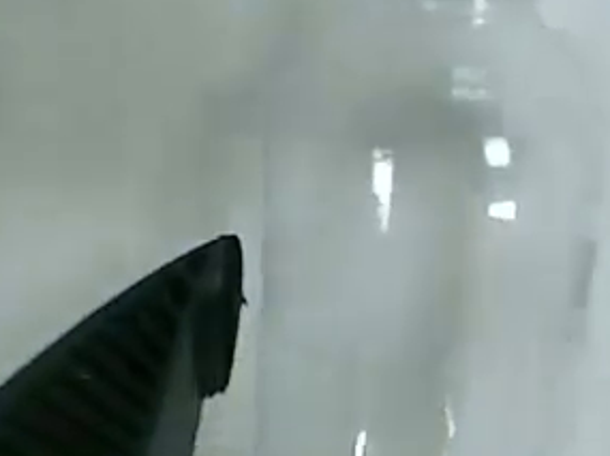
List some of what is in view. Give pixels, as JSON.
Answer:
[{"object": "uncapped clear bottle", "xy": [437, 153]}]

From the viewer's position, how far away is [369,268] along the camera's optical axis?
150 millimetres

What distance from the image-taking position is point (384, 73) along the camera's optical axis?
0.140 m

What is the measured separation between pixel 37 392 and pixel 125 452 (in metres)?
0.014

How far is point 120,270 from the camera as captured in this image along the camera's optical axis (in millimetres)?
146

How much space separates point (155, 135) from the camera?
14.0cm

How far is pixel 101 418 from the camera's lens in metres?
0.102

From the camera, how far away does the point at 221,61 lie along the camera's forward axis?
137mm

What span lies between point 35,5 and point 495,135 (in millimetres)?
69

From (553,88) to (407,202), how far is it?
28 mm

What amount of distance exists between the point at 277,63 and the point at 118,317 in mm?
45

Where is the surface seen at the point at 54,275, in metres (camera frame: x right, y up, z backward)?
(-0.037, -0.007, -0.145)

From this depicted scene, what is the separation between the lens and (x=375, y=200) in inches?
5.77

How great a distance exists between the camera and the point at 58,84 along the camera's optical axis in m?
0.136

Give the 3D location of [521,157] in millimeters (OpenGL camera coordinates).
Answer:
(33, 11, -146)
